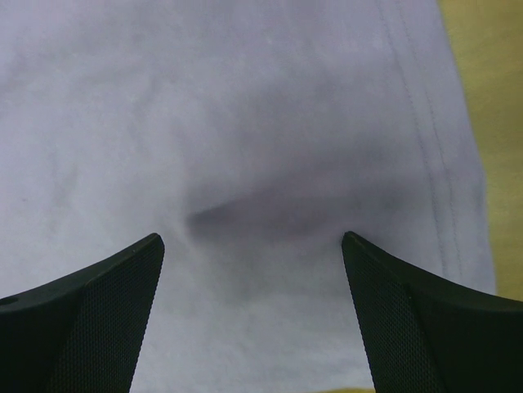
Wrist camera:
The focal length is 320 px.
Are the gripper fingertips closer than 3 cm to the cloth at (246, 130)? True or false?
False.
